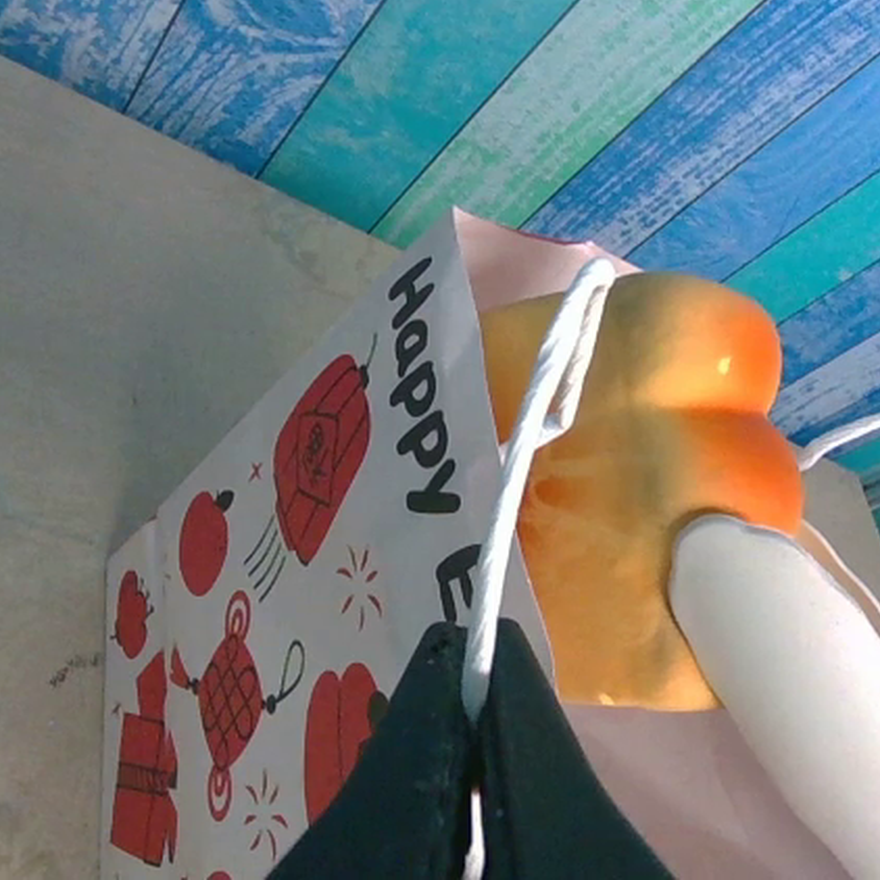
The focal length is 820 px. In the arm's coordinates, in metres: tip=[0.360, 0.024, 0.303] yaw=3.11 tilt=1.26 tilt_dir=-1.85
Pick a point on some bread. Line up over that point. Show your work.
Bread: pixel (651, 484)
Going straight down, the gripper lands: left of the image
Error right in the image: about 0.054 m
Error up in the image: about 0.053 m
Image right, in the arm's axes = (cos(yaw), sin(yaw)) = (cos(3.11), sin(3.11)) = (-1.000, 0.032)
Image up, in the arm's axes = (-sin(yaw), cos(yaw)) = (-0.032, -1.000)
Move = error right * image right + error up * image up = 0.054 * (-1.000, 0.032) + 0.053 * (-0.032, -1.000) = (-0.056, -0.051) m
Goal = tip + move = (0.360, 0.024) + (-0.056, -0.051) = (0.304, -0.027) m
Distance to move = sqrt((-0.056)^2 + (-0.051)^2) = 0.076 m
Lined up before moving (within 0.02 m)? 0.076 >= 0.02, so no
